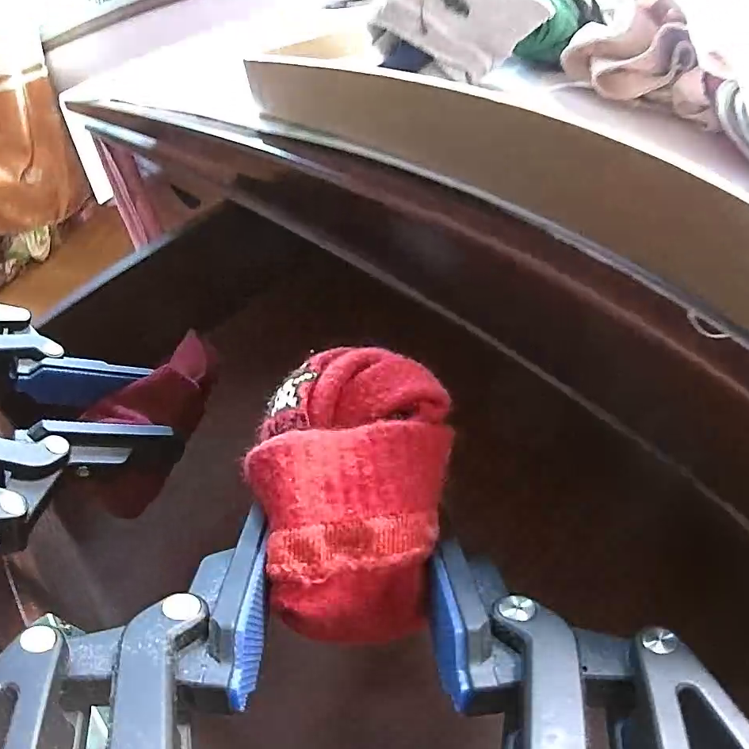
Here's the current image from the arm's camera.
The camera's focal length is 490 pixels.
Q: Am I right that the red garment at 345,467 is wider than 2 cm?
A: yes
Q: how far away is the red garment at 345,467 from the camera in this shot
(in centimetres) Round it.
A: 9 cm
